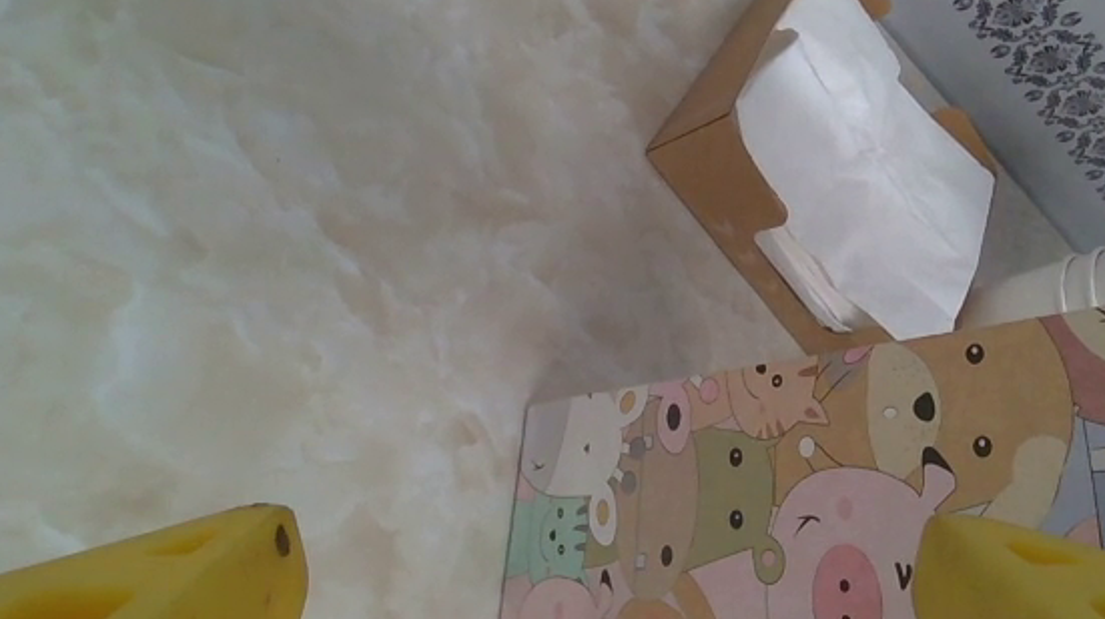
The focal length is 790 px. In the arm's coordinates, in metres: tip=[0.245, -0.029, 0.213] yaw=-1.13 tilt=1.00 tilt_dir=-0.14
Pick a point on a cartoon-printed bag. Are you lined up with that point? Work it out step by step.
Cartoon-printed bag: pixel (779, 615)
Spot straight below the gripper: (181, 531)
Offset right in the picture ~ 0.111 m
Offset up in the picture ~ -0.019 m
Picture right, in the arm's axes = (cos(yaw), sin(yaw)) = (cos(-1.13), sin(-1.13)) = (0.427, -0.904)
Picture up, in the arm's axes = (-sin(yaw), cos(yaw)) = (0.904, 0.427)
Move = offset right * picture right + offset up * picture up = 0.111 * (0.427, -0.904) + (-0.019) * (0.904, 0.427) = (0.030, -0.108) m
Goal = tip + move = (0.245, -0.029) + (0.030, -0.108) = (0.275, -0.137) m
Distance to move = sqrt(0.030**2 + (-0.108)**2) = 0.112 m
Lined up (within 0.02 m)? 0.112 >= 0.02, so no
